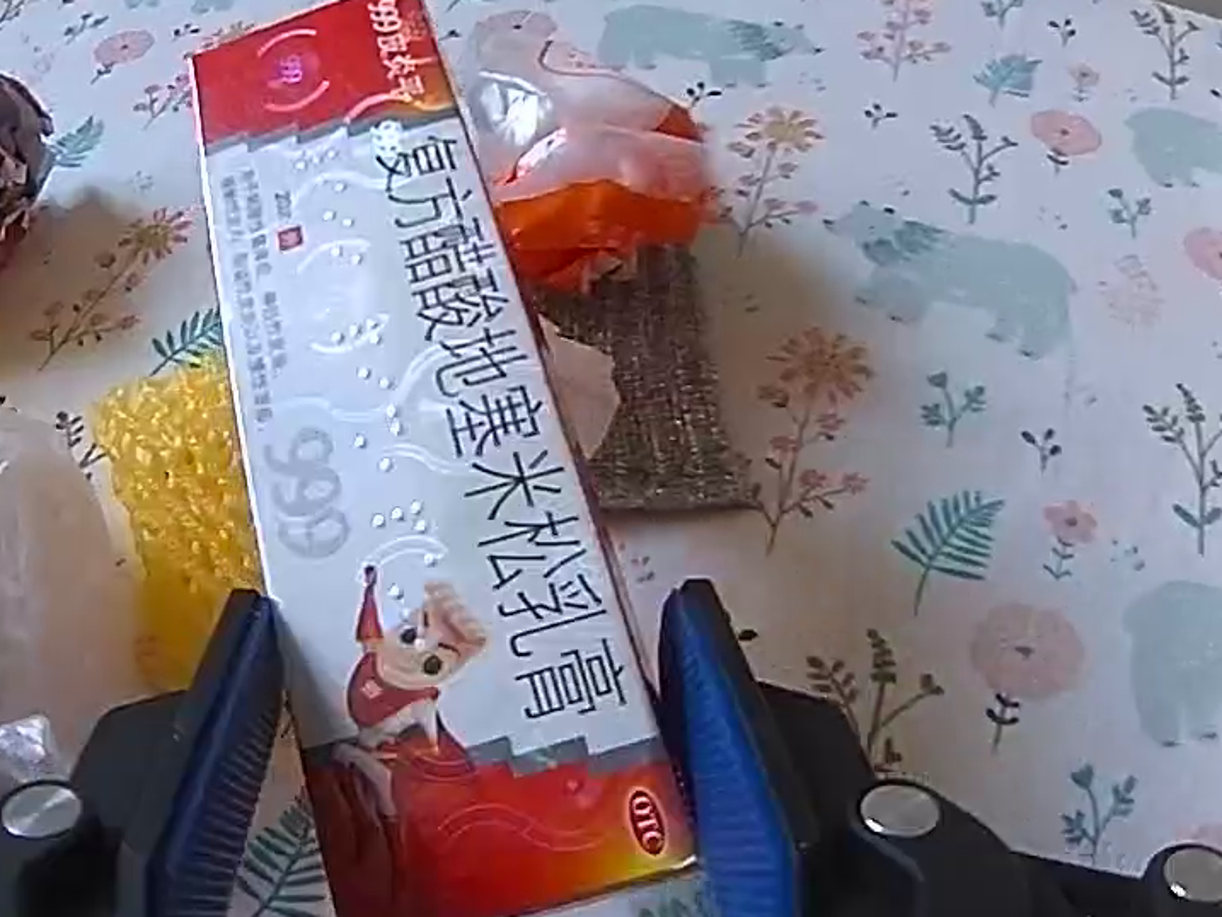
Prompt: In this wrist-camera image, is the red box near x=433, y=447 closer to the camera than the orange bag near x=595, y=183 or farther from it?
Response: Closer

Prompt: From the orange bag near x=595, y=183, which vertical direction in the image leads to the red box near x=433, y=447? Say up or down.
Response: Down

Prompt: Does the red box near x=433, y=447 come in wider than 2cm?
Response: Yes

